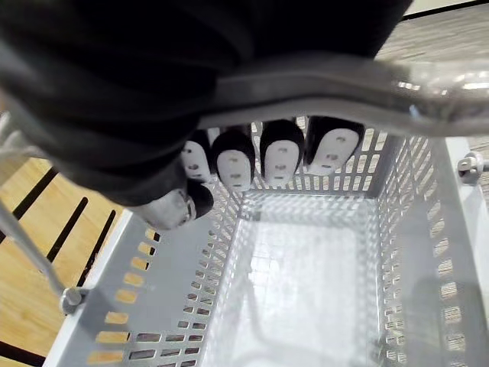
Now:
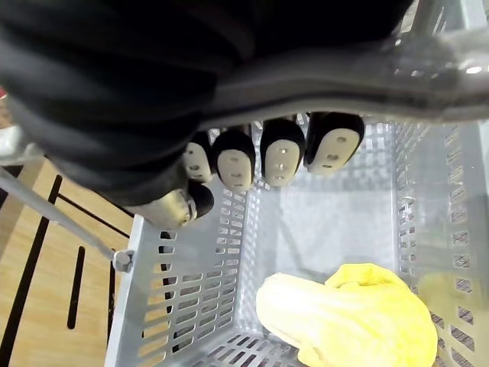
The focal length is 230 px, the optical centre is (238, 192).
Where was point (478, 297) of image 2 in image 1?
out of view
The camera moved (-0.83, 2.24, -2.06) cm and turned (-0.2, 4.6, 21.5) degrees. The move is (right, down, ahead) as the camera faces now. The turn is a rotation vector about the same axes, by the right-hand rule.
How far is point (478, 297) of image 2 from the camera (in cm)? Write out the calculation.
Match in image 1: out of view, so can't triangulate
Depth ≈ 11.6 cm
